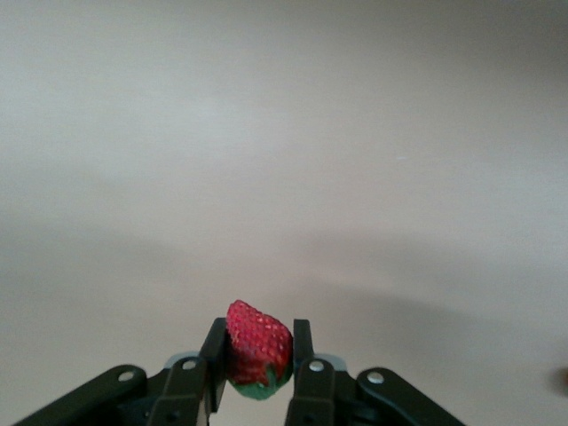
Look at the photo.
How do the strawberry at [258, 354] and the surface at [208, 108] compare, which is closer to the camera?
strawberry at [258, 354]

If I'm looking through this camera, how far away is the surface at [234, 122] (centimeters)?
33.9

Estimate depth: the surface at [119, 393]. Give it in centimeters.
10.2

Find the depth of the surface at [400, 245]. Give it in centimeters.
33.6

